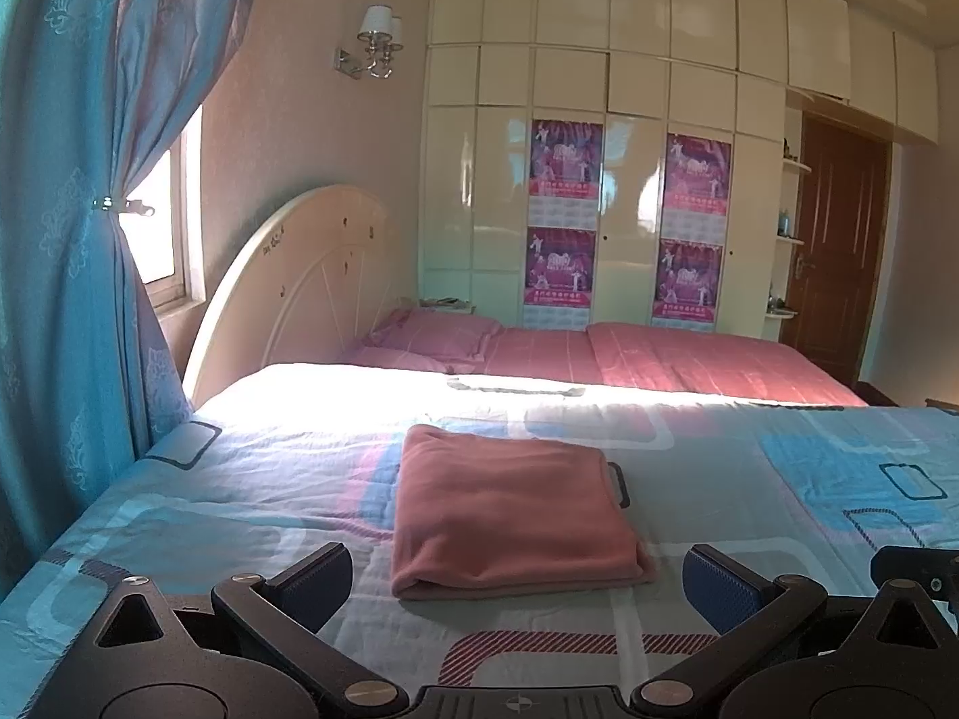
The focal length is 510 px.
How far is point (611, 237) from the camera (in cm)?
284.1
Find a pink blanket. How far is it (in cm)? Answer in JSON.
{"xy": [491, 515], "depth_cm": 49.7}
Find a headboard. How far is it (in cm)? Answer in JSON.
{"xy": [325, 269], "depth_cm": 150.7}
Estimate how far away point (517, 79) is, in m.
2.42
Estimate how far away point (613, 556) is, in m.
0.47
